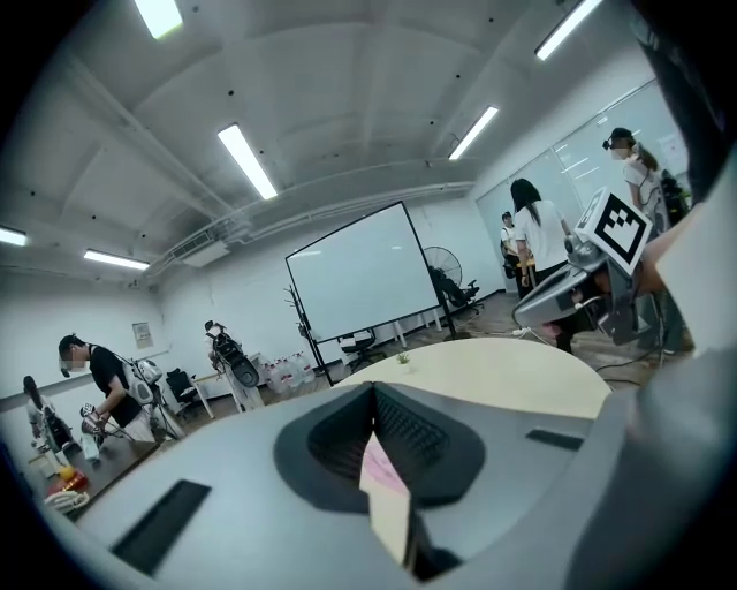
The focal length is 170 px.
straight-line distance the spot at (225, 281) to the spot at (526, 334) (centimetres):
513.8
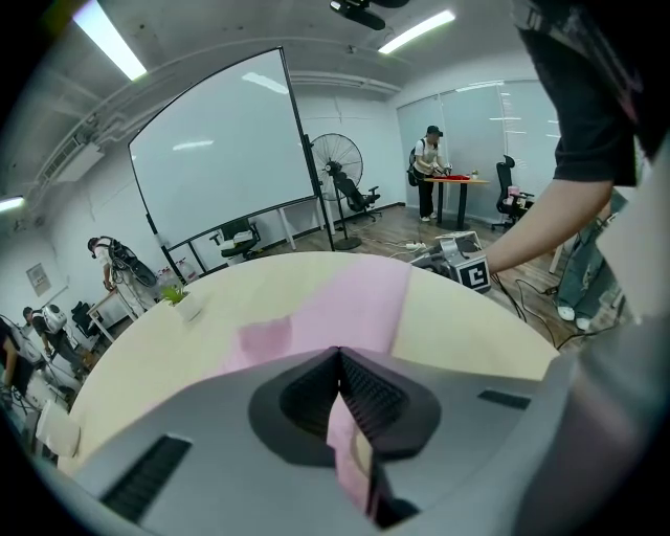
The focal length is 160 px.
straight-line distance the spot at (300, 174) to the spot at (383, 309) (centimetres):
79.9
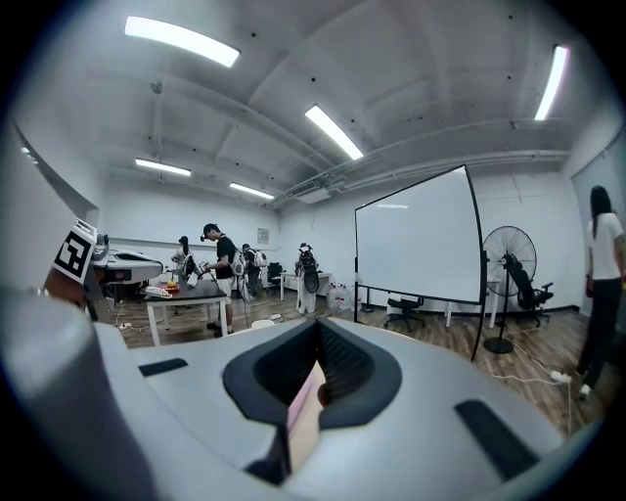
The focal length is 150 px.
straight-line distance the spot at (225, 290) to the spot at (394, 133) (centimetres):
411.8
